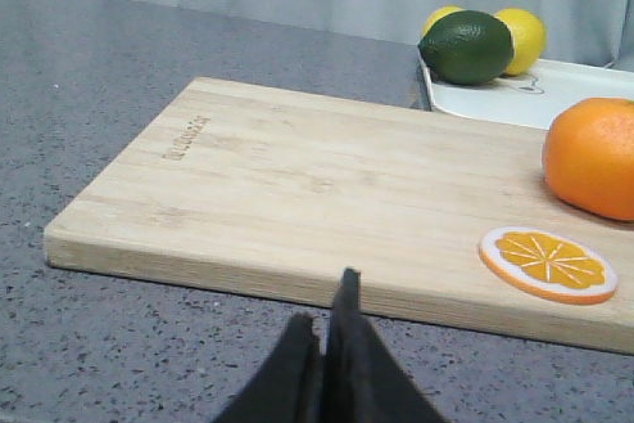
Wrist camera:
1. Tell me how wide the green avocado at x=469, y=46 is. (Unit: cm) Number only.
7.2
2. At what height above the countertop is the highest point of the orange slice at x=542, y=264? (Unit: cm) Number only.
2.0
